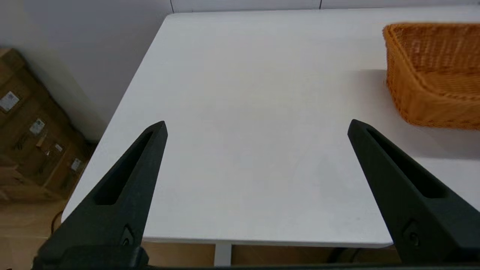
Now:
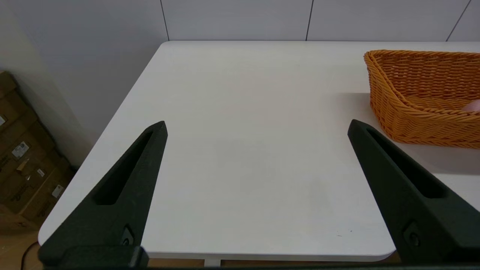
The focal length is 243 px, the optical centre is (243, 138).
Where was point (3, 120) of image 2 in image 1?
[17, 99]
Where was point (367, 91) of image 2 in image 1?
[384, 68]
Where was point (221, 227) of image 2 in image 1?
[231, 213]
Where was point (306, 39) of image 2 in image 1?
[320, 6]
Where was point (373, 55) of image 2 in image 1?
[393, 30]
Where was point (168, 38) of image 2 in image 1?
[173, 9]
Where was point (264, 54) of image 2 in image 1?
[274, 26]
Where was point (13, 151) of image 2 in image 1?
[31, 128]
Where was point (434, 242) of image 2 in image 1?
on the gripper
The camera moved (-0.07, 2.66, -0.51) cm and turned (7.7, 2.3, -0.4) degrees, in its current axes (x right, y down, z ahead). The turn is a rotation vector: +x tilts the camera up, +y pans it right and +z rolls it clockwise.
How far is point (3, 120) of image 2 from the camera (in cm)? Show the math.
In image 1: (17, 99)
Lens distortion: small
Without the rotation = (17, 99) rotated by (-7.7, -2.3, 0.4) degrees = (1, 129)
Disparity in y = 129 − 120 = 9 px, too small to triangulate
Depth ≈ 76.5 cm
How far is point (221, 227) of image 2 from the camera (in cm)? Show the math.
In image 1: (231, 213)
Lens distortion: small
Without the rotation = (231, 213) rotated by (-7.7, -2.3, 0.4) degrees = (220, 251)
Disparity in y = 251 − 227 = 24 px
Pixels from centre = 251 − 138 = 113 px
Depth = (focal length × move down − pixels from centre × move ahead) ÷ disparity = (243 × 2.66 − 113 × (-0.51)) ÷ 24 = (646.38 − (-57.63)) ÷ 24 = 704.01 ÷ 24 = 29.3 cm
